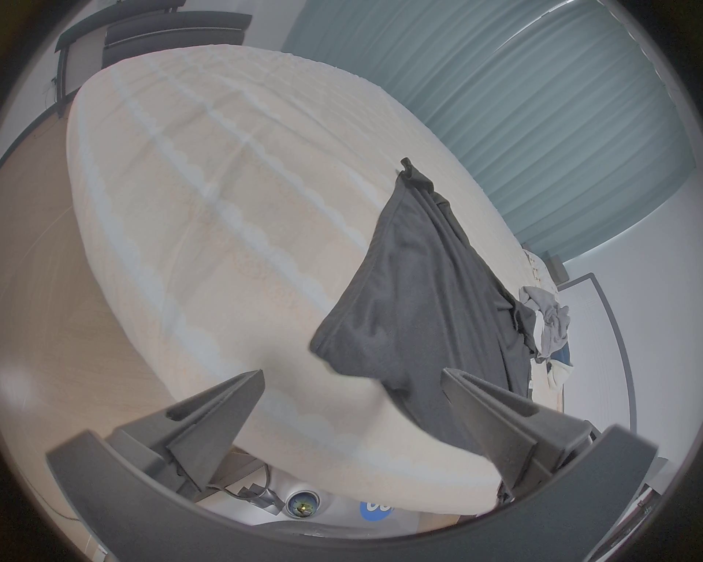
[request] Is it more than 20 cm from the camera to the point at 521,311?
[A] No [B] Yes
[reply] [B]
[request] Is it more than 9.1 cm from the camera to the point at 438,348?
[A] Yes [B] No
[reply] [A]
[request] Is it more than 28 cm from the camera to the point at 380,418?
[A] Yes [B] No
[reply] [B]
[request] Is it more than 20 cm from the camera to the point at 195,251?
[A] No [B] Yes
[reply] [A]
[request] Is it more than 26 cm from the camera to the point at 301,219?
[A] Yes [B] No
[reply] [B]
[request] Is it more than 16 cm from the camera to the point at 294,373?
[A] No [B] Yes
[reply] [A]
